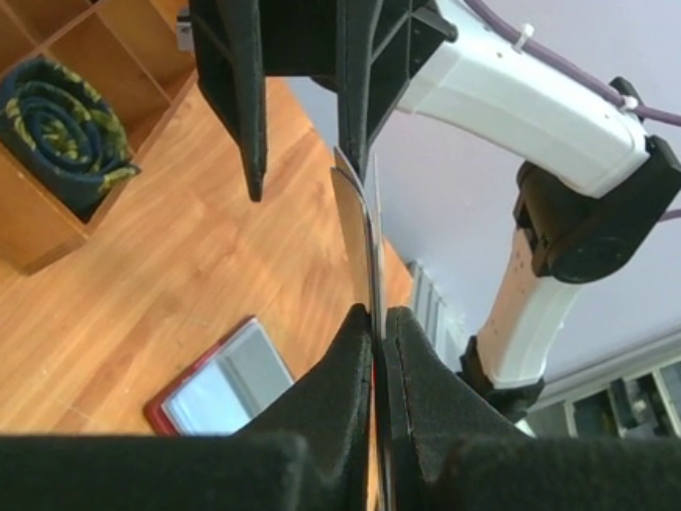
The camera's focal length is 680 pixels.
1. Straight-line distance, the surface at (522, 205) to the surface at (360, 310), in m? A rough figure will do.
About 0.42 m.
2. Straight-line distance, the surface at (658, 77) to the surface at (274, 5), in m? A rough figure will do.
About 0.77 m.
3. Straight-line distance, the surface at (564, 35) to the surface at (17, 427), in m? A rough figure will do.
About 0.75 m.
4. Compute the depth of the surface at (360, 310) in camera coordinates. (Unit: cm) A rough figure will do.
About 13 cm.
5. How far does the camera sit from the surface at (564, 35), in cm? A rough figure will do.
About 83 cm.
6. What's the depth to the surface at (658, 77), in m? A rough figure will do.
About 0.83 m.
